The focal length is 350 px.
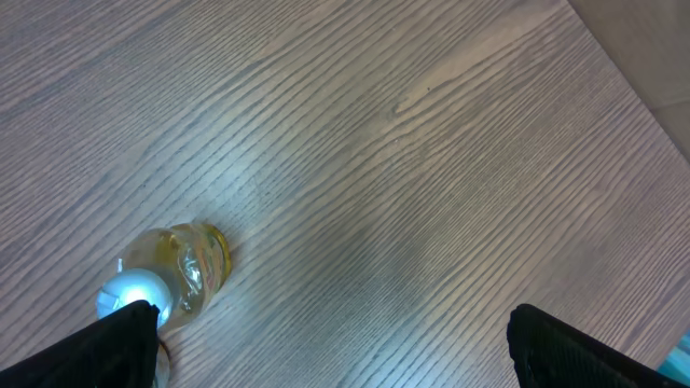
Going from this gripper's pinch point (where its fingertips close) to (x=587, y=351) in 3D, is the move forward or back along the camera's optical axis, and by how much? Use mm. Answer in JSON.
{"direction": "back", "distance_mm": 28}

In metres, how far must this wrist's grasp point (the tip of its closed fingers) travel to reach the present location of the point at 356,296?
0.25

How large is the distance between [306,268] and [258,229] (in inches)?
2.32

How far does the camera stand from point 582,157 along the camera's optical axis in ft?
1.29

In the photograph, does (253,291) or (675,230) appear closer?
(253,291)

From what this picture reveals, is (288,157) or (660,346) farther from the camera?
(660,346)

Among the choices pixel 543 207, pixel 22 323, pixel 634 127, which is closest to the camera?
pixel 22 323

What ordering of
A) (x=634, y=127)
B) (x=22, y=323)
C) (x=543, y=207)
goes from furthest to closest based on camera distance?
(x=634, y=127), (x=543, y=207), (x=22, y=323)

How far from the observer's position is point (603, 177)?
398 millimetres

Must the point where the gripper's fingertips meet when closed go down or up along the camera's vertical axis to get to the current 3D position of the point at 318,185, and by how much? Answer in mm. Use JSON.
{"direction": "up", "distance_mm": 41}

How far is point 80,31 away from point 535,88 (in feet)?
1.49

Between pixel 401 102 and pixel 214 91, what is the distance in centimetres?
18.3

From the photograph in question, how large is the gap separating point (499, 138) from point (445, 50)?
0.11 meters

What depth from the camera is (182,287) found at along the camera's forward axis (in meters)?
0.18

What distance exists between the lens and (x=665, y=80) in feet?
1.25

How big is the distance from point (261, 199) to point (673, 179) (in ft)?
1.58

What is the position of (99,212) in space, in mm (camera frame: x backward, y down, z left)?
(-300, 17, 210)

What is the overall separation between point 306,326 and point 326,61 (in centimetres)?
25.6

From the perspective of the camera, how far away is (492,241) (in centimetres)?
36.8

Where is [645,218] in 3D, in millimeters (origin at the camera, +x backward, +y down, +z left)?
(-406, 30, -356)

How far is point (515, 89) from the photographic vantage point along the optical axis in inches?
15.08

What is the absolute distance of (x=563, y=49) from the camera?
398 millimetres

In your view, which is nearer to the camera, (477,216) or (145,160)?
(145,160)

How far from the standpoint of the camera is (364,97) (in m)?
0.35

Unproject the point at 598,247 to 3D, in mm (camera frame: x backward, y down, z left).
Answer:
(-392, 62, -291)

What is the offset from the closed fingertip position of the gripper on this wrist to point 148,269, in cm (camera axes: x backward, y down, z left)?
(-6.7, 0.1, 9.0)

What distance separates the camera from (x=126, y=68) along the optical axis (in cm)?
31.1
